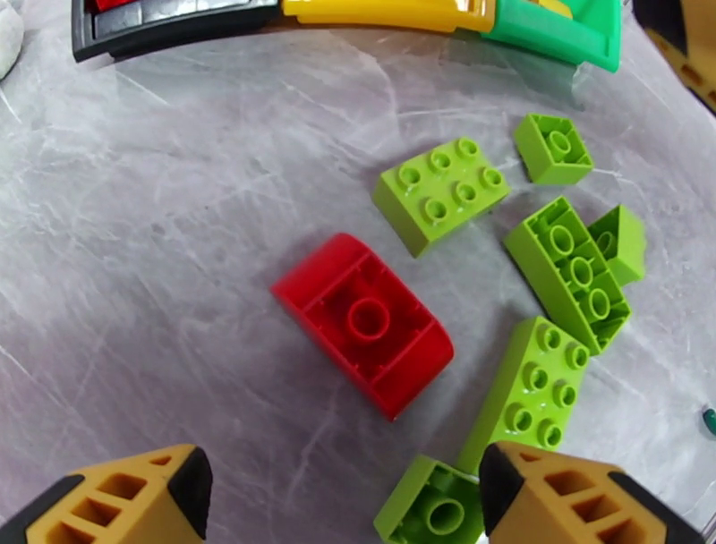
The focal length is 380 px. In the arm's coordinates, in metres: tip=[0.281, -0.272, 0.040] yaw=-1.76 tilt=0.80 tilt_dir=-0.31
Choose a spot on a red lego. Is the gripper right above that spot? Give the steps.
Red lego: pixel (346, 299)
Where the gripper would land: (340, 447)
Gap right in the image ≈ 0.000 m
Gap up in the image ≈ 0.050 m
Image right, in the arm's axes = (cos(yaw), sin(yaw)) = (cos(-1.76), sin(-1.76)) = (-0.188, -0.982)
Image up, in the arm's axes = (-sin(yaw), cos(yaw)) = (0.982, -0.188)
Move = gap right × image right + gap up × image up = 0.000 × (-0.188, -0.982) + 0.050 × (0.982, -0.188) = (0.049, -0.009) m
Target = tip + move = (0.281, -0.272) + (0.049, -0.009) = (0.330, -0.281) m
Distance to move = √(0.049² + (-0.009)²) = 0.050 m
Lined up (within 0.02 m)? 0.050 ≥ 0.02, so no
